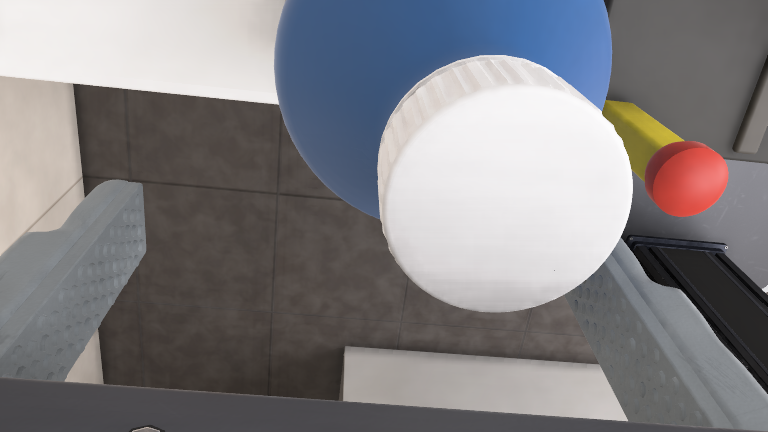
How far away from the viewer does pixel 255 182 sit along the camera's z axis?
4.256 ft

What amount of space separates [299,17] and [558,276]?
98mm

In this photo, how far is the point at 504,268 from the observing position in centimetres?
10.8

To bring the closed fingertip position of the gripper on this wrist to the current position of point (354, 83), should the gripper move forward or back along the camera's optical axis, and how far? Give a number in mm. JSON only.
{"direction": "back", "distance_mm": 19}

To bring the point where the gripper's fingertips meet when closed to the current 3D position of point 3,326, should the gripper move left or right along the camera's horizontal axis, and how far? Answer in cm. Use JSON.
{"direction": "left", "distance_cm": 5.6}

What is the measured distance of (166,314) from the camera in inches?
56.47

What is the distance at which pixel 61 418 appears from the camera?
69mm

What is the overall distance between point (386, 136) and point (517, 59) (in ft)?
0.090

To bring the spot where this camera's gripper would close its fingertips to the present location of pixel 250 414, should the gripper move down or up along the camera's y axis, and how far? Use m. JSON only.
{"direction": "down", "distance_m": 0.017}

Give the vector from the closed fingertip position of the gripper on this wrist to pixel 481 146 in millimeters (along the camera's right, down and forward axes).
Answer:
(21, -16, -66)

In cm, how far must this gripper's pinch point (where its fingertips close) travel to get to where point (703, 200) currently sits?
12.8

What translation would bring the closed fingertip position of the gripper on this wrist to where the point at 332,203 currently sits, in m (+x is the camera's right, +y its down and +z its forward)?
(-0.103, -0.032, 1.161)

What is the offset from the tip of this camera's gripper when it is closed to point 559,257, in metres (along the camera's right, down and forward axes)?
(0.036, 0.002, -0.056)

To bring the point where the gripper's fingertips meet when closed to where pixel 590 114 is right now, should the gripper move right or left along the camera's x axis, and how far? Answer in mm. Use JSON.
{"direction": "right", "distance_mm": 38}

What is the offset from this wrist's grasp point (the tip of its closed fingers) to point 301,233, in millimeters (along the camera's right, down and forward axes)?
(-173, 32, 1190)

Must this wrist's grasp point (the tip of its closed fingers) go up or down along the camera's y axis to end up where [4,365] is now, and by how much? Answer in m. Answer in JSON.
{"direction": "down", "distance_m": 0.017}

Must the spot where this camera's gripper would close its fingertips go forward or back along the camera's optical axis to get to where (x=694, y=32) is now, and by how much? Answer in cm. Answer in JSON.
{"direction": "forward", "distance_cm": 10.6}

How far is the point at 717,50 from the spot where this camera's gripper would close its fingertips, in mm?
203

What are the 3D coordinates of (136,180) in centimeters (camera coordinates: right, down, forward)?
(-50.9, -7.3, 128.6)

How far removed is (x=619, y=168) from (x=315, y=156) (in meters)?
0.095
